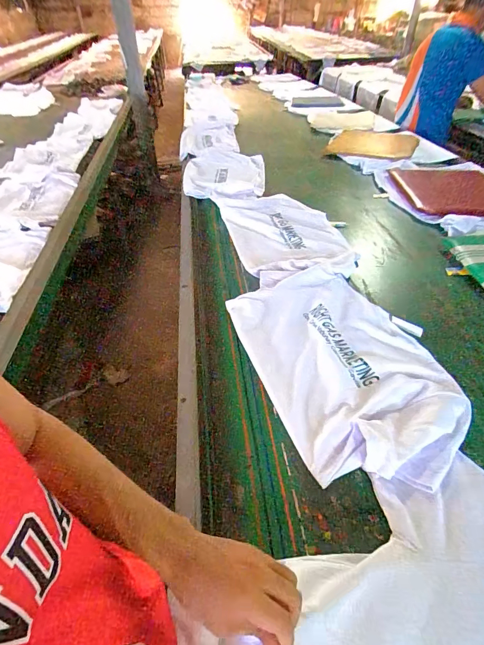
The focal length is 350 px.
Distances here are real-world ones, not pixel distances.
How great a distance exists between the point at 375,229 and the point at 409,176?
15.50 inches

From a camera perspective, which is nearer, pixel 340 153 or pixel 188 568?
pixel 188 568

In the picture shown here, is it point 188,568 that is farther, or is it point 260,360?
point 260,360

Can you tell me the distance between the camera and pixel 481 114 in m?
1.999

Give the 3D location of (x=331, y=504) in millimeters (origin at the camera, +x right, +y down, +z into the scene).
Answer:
(135, 276, 537)

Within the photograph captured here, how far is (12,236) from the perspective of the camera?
1.187 meters

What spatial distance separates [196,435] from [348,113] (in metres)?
2.397

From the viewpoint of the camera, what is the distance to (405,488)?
53.5 centimetres

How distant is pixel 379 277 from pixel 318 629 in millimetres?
833

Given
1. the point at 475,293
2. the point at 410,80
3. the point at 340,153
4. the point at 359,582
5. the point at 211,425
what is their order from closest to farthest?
the point at 359,582, the point at 211,425, the point at 475,293, the point at 340,153, the point at 410,80

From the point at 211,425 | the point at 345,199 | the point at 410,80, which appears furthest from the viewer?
the point at 410,80

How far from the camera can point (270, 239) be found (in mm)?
1165

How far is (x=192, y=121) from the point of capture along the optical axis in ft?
7.469

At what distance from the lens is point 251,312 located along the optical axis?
34.17 inches

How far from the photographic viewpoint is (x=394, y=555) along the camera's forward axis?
45.4 cm

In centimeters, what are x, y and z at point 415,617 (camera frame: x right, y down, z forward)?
(19.5, 33.3, 39.9)

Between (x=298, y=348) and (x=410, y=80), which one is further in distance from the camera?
(x=410, y=80)

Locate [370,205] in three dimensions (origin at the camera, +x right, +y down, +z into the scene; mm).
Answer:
(491, -448, 1360)

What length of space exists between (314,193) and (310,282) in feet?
2.794

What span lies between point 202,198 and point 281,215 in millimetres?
372

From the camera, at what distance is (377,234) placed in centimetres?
119.1

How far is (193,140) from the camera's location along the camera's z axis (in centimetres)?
201.7

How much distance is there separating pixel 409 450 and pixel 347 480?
0.362 feet
